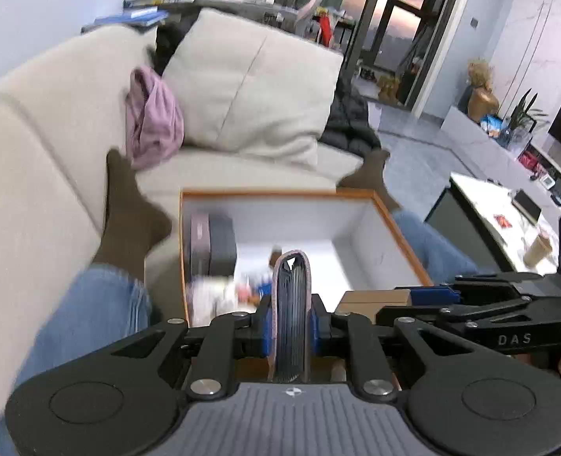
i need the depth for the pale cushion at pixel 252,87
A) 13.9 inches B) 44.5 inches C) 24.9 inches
C)
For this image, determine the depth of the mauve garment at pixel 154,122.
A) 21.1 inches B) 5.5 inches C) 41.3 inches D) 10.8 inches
A)
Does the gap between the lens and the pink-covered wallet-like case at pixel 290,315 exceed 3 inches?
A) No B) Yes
B)
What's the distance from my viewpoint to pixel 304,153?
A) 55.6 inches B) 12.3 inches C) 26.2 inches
C)
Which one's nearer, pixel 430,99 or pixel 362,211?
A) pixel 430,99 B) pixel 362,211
B)
